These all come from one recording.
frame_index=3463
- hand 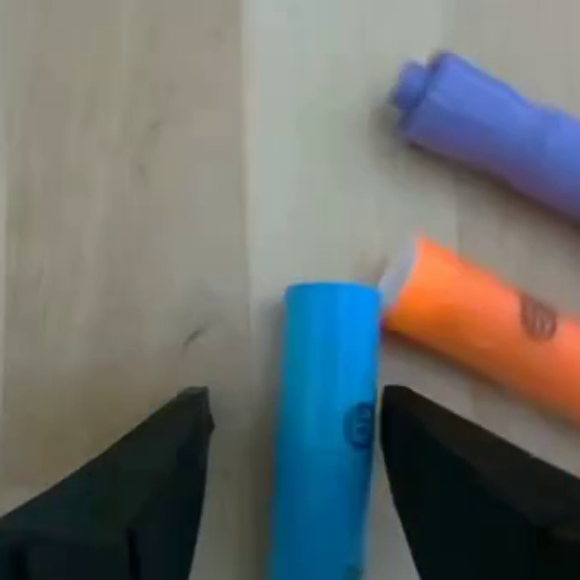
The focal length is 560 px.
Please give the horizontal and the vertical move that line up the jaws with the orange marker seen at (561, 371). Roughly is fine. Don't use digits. Five centimetres to the right, one centimetre up
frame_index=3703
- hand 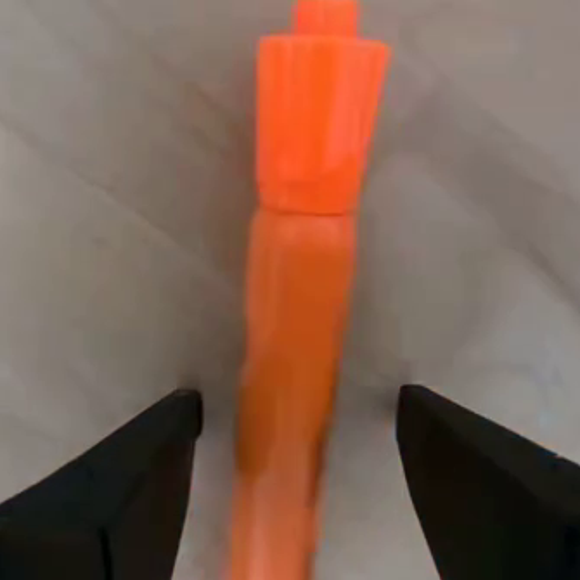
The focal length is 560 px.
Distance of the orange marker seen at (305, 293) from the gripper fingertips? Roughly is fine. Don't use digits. Three centimetres
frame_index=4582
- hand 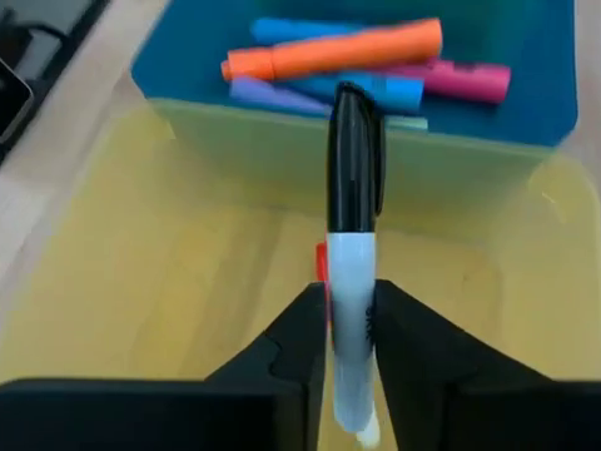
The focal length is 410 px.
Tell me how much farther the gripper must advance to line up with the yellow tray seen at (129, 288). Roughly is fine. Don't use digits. Eight centimetres
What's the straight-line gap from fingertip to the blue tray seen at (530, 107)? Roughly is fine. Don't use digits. Fifteen centimetres
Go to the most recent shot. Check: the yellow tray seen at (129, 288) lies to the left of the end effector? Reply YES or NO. YES
